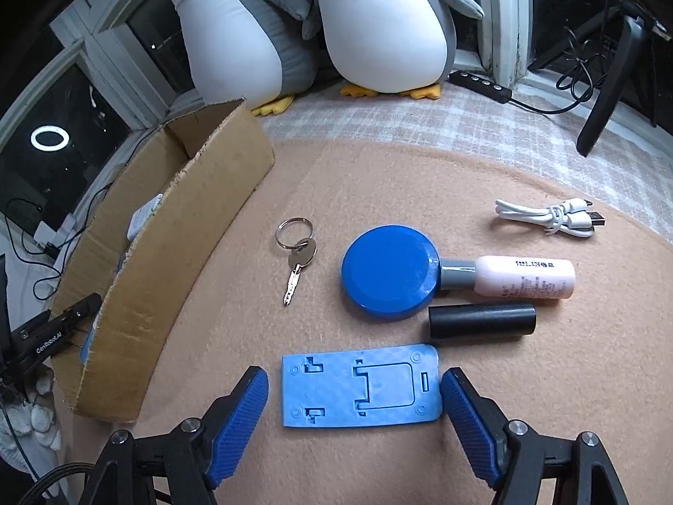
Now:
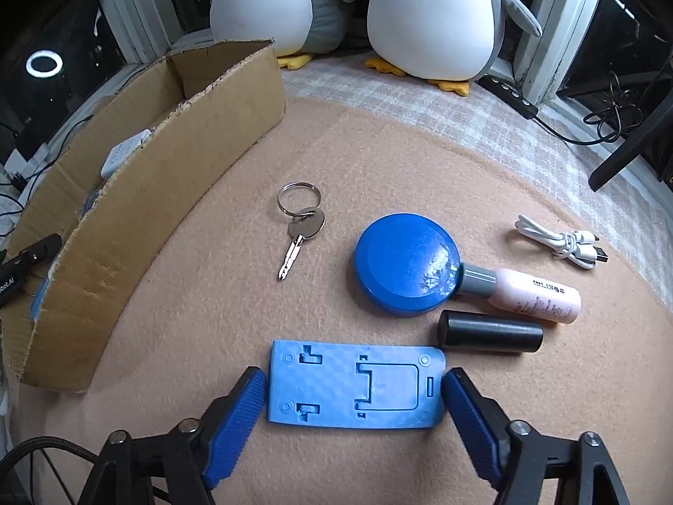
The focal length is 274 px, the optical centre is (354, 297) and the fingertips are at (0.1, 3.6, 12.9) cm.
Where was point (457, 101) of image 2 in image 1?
[430, 106]
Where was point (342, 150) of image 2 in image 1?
[327, 181]
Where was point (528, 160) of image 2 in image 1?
[507, 144]
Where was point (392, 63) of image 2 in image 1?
[363, 86]
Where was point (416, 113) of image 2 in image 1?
[391, 129]
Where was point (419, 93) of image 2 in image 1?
[393, 108]
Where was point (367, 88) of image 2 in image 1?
[345, 116]
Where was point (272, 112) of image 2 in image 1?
[260, 160]
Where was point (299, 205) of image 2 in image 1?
[295, 238]
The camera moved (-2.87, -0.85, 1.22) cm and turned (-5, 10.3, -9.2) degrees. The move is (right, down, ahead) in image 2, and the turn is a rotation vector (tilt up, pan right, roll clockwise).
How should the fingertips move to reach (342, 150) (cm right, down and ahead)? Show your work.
Same point in image 1: (327, 181)
Lens distortion: significant, but it mostly cancels in the depth
With the camera's turn undone = (327, 181) rotated by (5, -10.3, 9.2) degrees = (296, 141)
Shift in x = 296 - 342 = -46 px
Pixels from centre = 296 - 354 = -58 px
Depth = (focal length * move right - pixels from centre * move ahead) / shift = (274 * (-2.87) - (-58) * 1.22) / (-46) = (-786.38 - (-70.76)) / (-46) = -715.62 / (-46) = 15.6 cm
Right of the camera ~ -0.7 cm
Down from the camera ~ -9.3 cm
From the fingertips = (right, down, depth) - fingertips = (-0.7, -9.3, 15.6) - (0.1, 3.6, 12.9) = (-0.8, -12.9, 2.7) cm
Would the fingertips close on that exact spot? no
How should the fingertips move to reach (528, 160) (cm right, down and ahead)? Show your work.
Same point in image 1: (507, 144)
Lens distortion: too large to triangulate
Depth by eye ~ 16.4 cm
Right of the camera ~ 13.8 cm
Down from the camera ~ -10.9 cm
From the fingertips = (right, down, depth) - fingertips = (13.8, -10.9, 16.4) - (0.1, 3.6, 12.9) = (13.7, -14.5, 3.5) cm
Would the fingertips close on that exact spot? no
